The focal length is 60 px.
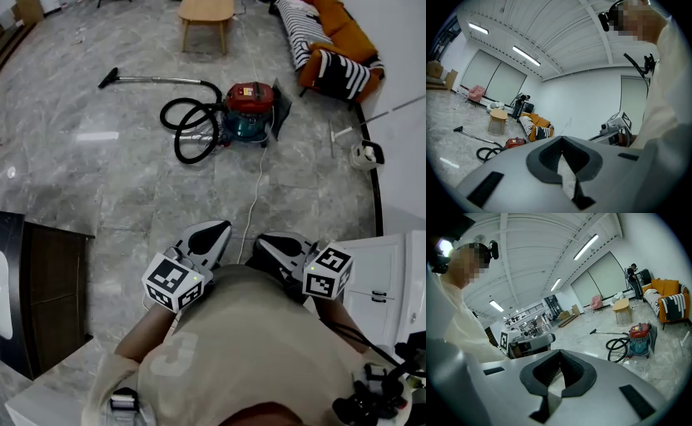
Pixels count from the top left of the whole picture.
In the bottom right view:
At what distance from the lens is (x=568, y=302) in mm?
5729

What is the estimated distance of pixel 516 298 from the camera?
2619mm

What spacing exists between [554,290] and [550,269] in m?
2.756

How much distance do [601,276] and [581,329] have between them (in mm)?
3176

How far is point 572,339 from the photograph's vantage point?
7.172 ft

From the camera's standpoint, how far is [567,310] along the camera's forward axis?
6.224 metres

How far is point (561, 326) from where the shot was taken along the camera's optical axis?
178.92 inches

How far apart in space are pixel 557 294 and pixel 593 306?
4.015 m

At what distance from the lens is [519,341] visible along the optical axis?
0.582 feet

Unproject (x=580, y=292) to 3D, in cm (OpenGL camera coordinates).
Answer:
(159.8, 202.7, -436.4)

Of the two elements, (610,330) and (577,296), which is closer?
(610,330)

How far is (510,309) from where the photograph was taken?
326.8 centimetres

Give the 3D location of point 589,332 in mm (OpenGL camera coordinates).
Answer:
(1034, -423, -1991)

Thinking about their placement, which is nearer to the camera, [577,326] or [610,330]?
[610,330]

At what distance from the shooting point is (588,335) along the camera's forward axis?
183.0 centimetres

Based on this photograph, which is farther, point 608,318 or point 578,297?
point 578,297

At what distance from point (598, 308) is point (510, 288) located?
186.88 inches
